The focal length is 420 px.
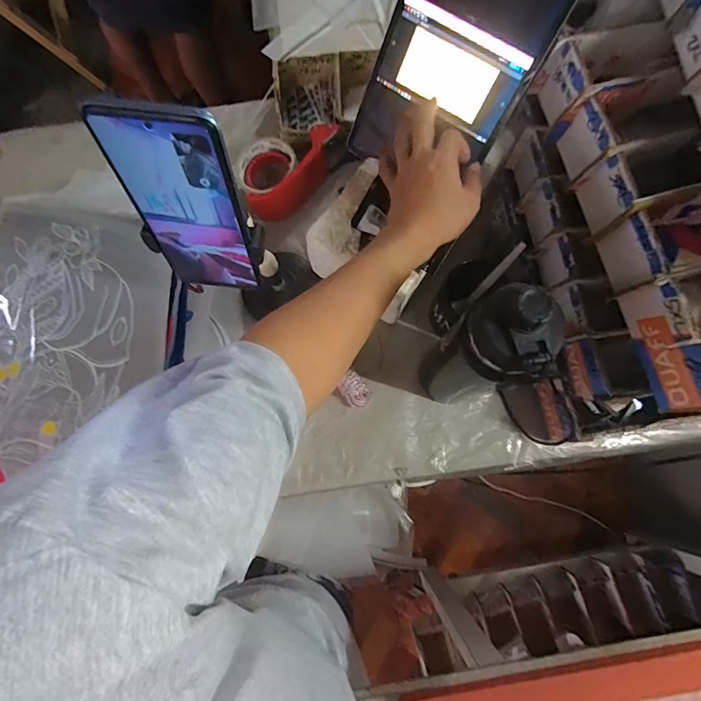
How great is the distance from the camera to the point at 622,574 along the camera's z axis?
1002 millimetres

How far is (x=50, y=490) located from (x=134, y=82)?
5.546ft

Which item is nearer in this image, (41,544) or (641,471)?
(41,544)

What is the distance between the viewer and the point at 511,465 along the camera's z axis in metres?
0.562

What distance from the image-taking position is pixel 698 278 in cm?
41.1

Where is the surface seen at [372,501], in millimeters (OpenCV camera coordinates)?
(41, 282, 793)

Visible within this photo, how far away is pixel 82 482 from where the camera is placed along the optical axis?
0.187 meters

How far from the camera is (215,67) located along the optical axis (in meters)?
1.274

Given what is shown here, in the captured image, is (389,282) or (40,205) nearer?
(389,282)

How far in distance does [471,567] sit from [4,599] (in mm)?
1342

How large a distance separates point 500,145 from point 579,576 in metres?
1.005

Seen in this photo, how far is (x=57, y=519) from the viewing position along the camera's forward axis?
5.97 inches

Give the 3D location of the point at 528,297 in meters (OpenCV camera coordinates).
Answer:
(0.129, -0.038, 0.307)

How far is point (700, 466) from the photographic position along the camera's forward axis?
1.067 m

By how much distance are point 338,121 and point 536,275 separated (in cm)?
34.7

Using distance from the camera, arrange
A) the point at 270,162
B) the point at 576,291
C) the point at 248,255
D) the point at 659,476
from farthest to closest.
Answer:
the point at 659,476
the point at 270,162
the point at 576,291
the point at 248,255

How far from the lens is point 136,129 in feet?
0.766

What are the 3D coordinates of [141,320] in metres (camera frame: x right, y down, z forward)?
(-0.240, -0.034, 0.489)

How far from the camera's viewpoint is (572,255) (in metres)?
0.451

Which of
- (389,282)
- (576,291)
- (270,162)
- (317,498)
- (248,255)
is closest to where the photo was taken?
(248,255)

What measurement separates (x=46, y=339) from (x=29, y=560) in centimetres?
45.7

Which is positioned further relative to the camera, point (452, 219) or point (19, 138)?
point (19, 138)

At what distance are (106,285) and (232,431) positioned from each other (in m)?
0.341
